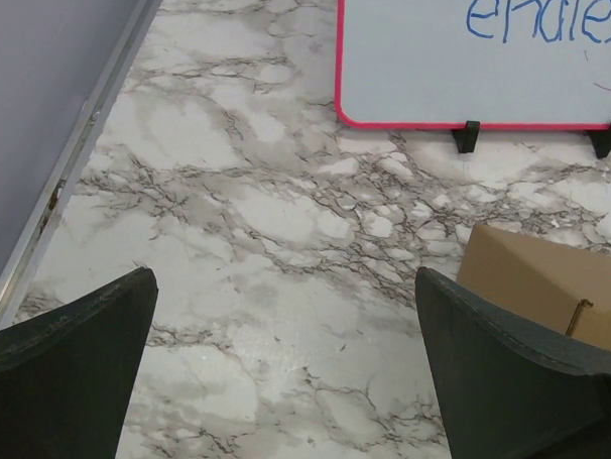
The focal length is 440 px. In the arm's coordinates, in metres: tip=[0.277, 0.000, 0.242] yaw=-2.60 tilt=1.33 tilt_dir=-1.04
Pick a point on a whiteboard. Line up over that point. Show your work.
Whiteboard: at (528, 50)
Going straight down, the gripper lands at: (279, 369)
Offset right in the image ~ 0.225 m
Offset up in the image ~ 0.271 m
Image right, in the arm's axes = (cos(yaw), sin(yaw)) = (cos(-2.60), sin(-2.60)) = (-0.857, -0.516)
Image up, in the arm's axes = (-sin(yaw), cos(yaw)) = (0.516, -0.857)
Move = offset right * image right + offset up * image up = 0.225 * (-0.857, -0.516) + 0.271 * (0.516, -0.857) = (-0.053, -0.348) m
New position = tip + move = (0.277, 0.000) + (-0.053, -0.348) = (0.224, -0.348) m
Length of the move = sqrt((-0.053)**2 + (-0.348)**2) = 0.352 m
Already lined up (within 0.02 m)? 0.352 >= 0.02, so no
